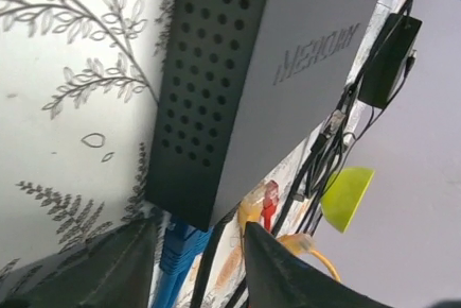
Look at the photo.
gripper left of the black adapter located at <391, 65>? Write 1 for yes and 0 for no.
1
Determine whether the red plug located at <270, 201> is down or up from the black adapter located at <391, 65> in the image.
down
Is the gripper positioned left of the red plug located at <270, 201>? Write 1 for yes and 0 for no.
1
If someone dragged the red plug located at <270, 201> to the black adapter located at <391, 65>, would that drag bring the object closer to the camera or farther from it?
farther
